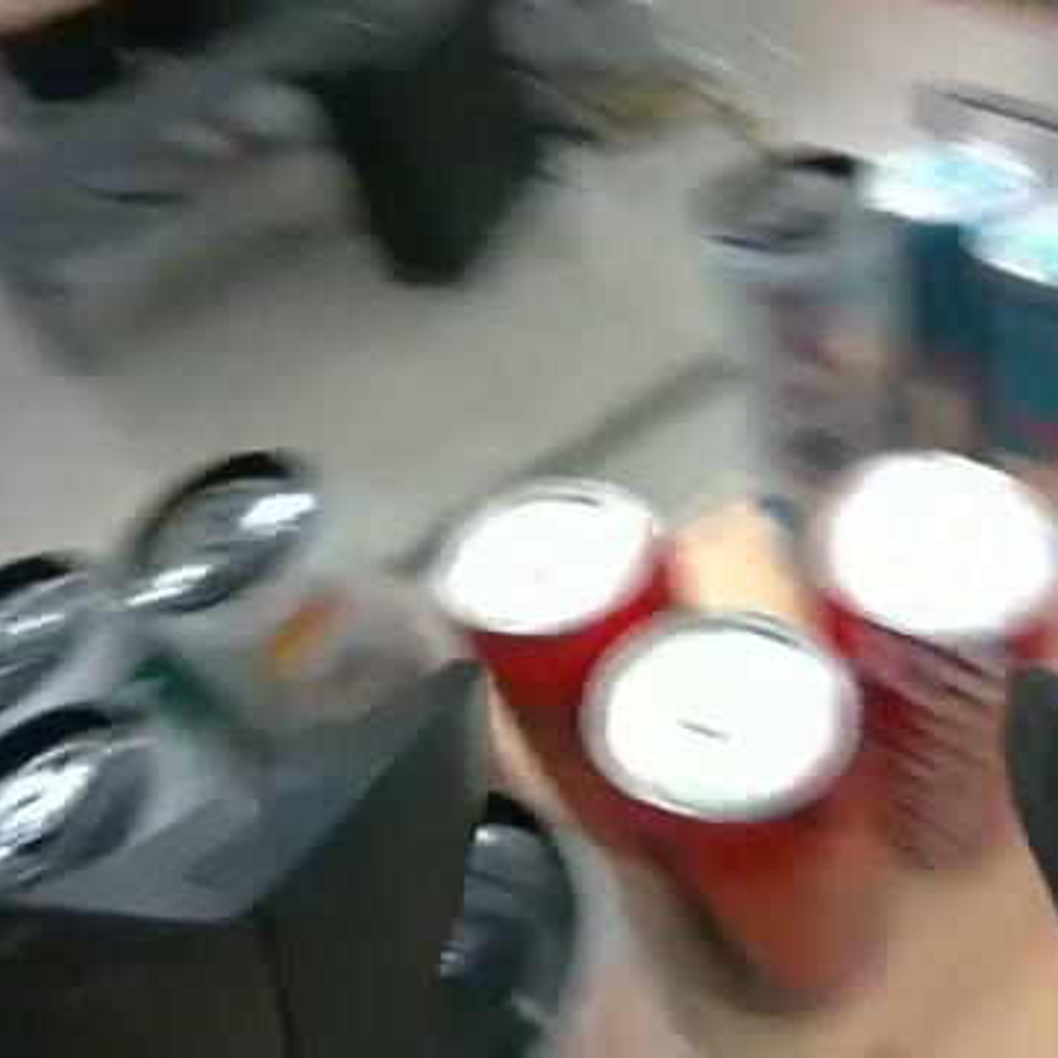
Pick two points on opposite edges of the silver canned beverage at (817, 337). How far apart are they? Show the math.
Actual size ≈ 4.6 cm
Edge pixels: (740, 354), (886, 324)
Apparent size = √((886 - 740)² + (354 - 324)²) = 149 px
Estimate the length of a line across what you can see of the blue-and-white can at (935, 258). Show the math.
Actual size ≈ 9.5 cm
Edge pixels: (901, 414), (961, 141)
Apparent size = √((961 - 901)² + (414 - 141)²) = 280 px
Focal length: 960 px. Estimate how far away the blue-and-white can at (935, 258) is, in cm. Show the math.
Depth = focal length · actual size / apparent size = 960 · 9.5 / 280 = 32.6 cm
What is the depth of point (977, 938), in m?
0.280
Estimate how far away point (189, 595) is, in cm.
22.7
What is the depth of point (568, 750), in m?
0.258
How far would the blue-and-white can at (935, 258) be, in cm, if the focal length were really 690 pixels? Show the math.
Depth = focal length · actual size / apparent size = 690 · 9.5 / 280 = 23.4 cm
